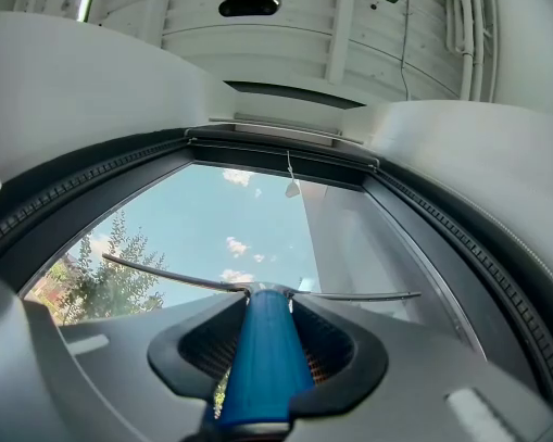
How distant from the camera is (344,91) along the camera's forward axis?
39.39 inches

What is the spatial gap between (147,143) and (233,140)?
0.845ft

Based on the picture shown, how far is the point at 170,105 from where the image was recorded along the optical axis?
1.258ft

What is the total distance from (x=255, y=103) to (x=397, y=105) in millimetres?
899

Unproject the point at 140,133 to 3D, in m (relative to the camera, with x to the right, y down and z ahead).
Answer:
(-0.342, -0.221, 0.308)

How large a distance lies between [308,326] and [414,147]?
0.596 meters

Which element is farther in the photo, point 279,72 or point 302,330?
point 279,72

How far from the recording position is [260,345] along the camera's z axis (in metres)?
0.068

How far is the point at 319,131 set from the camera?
0.675 m

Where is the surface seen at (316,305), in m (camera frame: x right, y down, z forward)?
(0.022, 0.046, 0.083)

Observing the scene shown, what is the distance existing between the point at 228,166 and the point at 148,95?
335mm

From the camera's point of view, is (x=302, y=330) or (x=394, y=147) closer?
(x=302, y=330)

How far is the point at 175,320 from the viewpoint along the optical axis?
0.189ft

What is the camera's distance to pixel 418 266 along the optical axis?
0.950 ft

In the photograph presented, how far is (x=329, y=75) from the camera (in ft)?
3.126

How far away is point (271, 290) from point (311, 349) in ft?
0.154

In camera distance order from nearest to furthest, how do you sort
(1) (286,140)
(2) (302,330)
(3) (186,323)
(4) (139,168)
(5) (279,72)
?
1. (3) (186,323)
2. (2) (302,330)
3. (4) (139,168)
4. (1) (286,140)
5. (5) (279,72)

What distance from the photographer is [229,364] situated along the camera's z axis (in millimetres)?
81

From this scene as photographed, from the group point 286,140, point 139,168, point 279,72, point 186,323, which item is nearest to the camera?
point 186,323

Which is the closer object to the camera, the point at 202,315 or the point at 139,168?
the point at 202,315

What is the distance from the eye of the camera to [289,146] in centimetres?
49.3

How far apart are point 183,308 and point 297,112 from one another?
4.172 feet

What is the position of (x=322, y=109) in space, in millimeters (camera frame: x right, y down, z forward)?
(332, -795, 1012)
